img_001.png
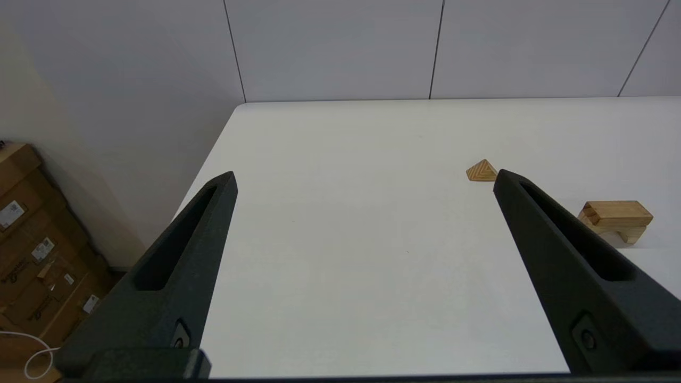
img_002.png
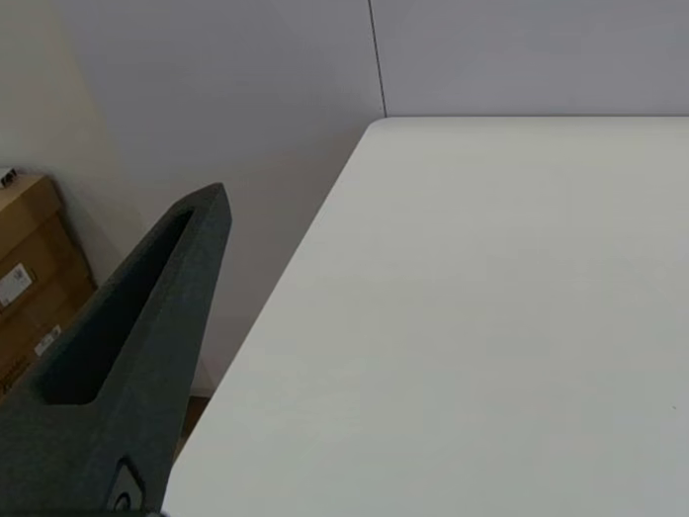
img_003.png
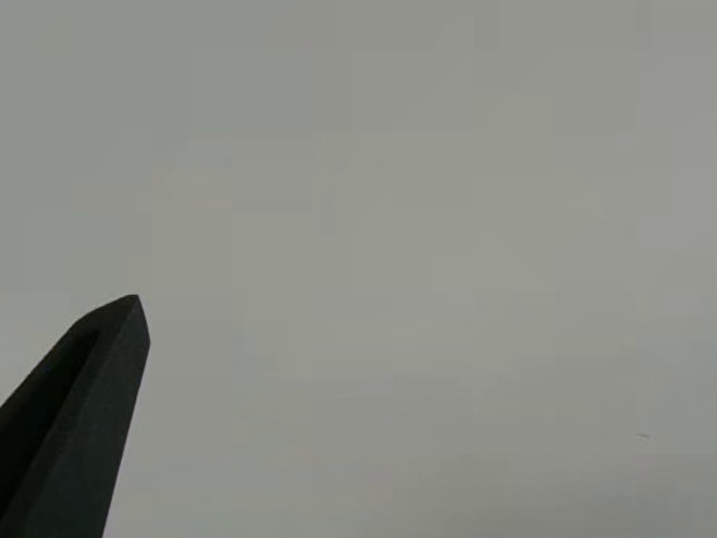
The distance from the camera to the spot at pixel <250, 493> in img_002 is sixteen inches.
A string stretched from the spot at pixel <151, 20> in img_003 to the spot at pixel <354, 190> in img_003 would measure five inches.
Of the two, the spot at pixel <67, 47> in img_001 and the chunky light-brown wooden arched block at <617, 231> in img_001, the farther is the spot at pixel <67, 47> in img_001.
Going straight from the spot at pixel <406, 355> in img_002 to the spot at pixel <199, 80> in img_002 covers twenty-one inches.
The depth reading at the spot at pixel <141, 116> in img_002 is thirty-six inches.
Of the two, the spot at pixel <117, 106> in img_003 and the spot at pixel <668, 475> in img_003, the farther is the spot at pixel <117, 106> in img_003.
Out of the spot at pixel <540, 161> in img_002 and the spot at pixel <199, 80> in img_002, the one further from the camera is the spot at pixel <199, 80> in img_002.
